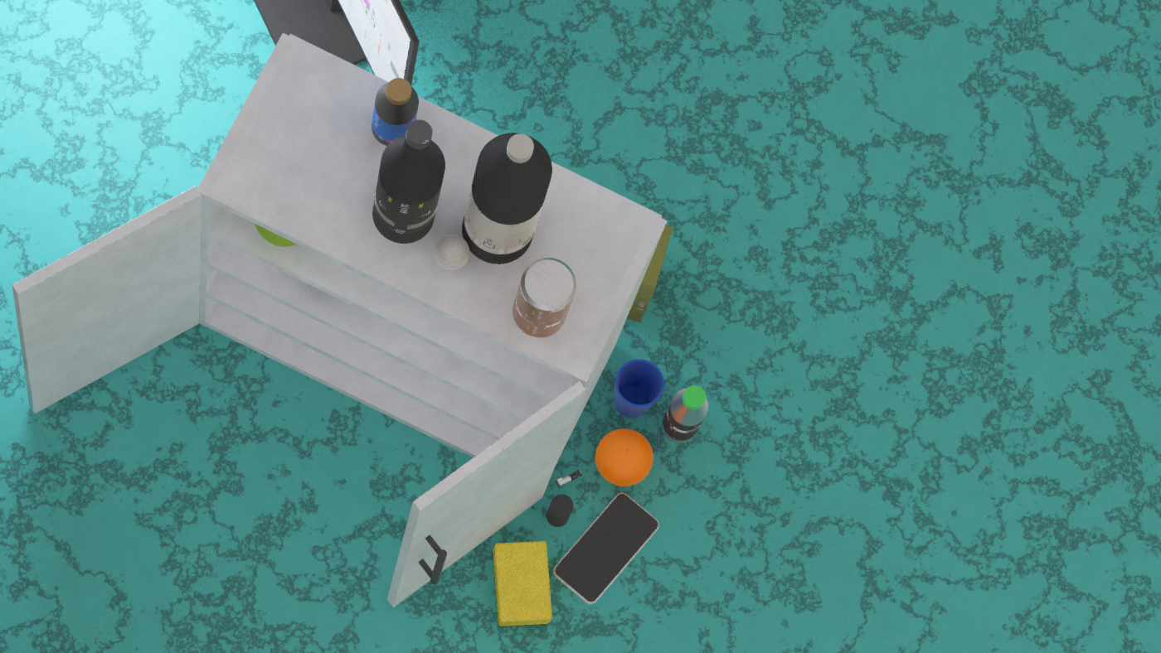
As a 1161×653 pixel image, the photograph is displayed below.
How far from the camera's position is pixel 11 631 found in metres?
4.809

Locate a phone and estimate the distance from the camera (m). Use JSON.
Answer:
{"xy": [605, 548], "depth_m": 4.919}

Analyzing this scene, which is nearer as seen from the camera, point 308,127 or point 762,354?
point 308,127

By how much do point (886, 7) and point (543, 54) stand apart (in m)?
0.499

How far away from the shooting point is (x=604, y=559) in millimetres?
4914

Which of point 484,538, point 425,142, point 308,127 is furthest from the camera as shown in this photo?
point 484,538

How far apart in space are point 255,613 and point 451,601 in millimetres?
263

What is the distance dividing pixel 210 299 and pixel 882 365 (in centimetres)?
93.4

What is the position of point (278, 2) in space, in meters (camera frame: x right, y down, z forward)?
(-0.422, -0.454, 5.089)

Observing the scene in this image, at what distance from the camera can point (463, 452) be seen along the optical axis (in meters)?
4.941

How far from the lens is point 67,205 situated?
4.983 m

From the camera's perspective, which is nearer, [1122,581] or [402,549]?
[402,549]

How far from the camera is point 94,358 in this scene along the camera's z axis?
481.2 cm

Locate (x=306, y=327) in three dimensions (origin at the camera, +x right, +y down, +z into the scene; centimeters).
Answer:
(-36.2, 0.2, 481.2)

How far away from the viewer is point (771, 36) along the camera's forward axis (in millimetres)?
5165

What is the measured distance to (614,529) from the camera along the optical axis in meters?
4.927

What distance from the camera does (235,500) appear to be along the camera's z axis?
4.891 metres

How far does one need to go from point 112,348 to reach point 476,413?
49.0cm

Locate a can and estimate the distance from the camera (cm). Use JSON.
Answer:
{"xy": [544, 297], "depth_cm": 430.6}
